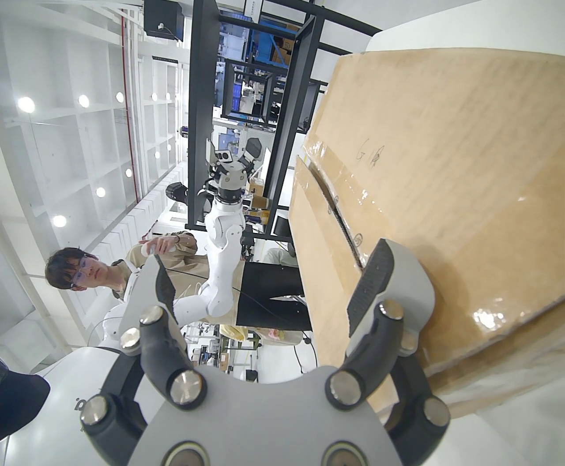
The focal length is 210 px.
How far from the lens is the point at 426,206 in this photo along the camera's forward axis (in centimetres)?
10.9

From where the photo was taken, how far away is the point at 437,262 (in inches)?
3.81

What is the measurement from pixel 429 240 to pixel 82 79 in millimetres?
5443

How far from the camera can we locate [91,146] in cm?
383.2

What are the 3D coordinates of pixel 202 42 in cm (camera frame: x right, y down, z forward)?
(-23.3, -54.3, 58.6)

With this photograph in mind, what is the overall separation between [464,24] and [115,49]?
602.5 centimetres

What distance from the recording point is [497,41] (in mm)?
210

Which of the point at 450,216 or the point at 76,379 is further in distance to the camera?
the point at 76,379

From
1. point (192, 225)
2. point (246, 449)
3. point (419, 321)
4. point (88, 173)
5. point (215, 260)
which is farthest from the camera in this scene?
point (88, 173)

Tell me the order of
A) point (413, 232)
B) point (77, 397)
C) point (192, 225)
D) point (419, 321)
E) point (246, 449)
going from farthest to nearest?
point (192, 225) → point (77, 397) → point (413, 232) → point (419, 321) → point (246, 449)

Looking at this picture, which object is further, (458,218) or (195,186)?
(195,186)

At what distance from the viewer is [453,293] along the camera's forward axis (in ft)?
0.285

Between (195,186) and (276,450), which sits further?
(195,186)

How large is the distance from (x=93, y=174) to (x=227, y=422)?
5517 mm

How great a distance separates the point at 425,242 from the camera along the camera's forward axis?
0.345 ft

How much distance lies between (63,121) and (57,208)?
4.676 ft

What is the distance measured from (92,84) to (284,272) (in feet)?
16.907

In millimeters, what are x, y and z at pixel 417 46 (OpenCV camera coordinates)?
(225, -307, 334)

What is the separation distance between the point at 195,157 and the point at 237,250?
1.171ft

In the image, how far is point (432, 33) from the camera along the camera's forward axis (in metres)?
0.303

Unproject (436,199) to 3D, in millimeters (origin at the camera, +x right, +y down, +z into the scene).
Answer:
(76, -15, 105)

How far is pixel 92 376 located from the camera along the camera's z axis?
377mm

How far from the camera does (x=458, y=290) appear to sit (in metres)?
0.085
